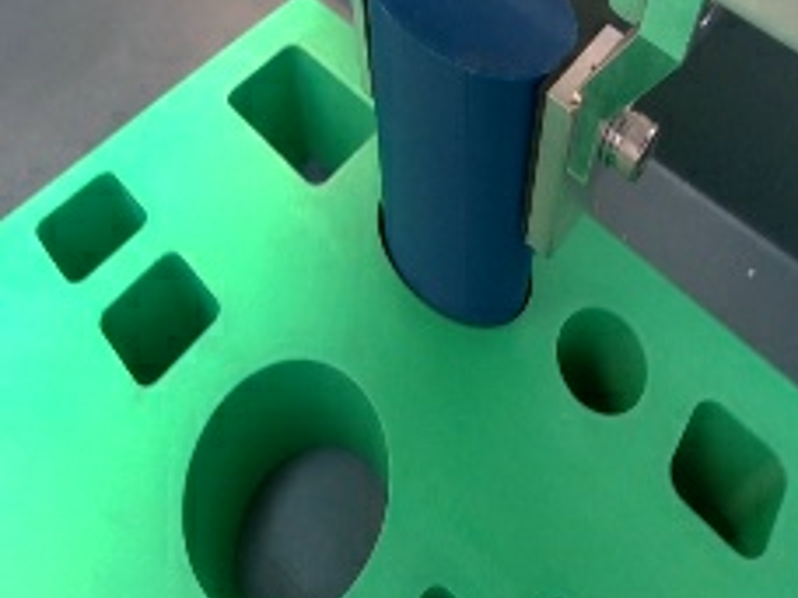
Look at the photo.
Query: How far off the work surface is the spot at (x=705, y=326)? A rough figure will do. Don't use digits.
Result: Five centimetres
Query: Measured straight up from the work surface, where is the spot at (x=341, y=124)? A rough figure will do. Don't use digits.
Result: Three centimetres
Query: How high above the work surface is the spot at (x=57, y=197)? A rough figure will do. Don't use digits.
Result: Five centimetres
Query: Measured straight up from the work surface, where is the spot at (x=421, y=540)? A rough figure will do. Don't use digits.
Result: Five centimetres
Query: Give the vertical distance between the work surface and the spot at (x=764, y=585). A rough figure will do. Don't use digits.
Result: Five centimetres
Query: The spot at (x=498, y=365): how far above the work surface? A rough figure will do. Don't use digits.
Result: Five centimetres
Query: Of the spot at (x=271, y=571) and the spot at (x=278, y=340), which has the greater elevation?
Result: The spot at (x=278, y=340)
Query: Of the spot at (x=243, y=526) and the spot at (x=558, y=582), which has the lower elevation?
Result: The spot at (x=243, y=526)
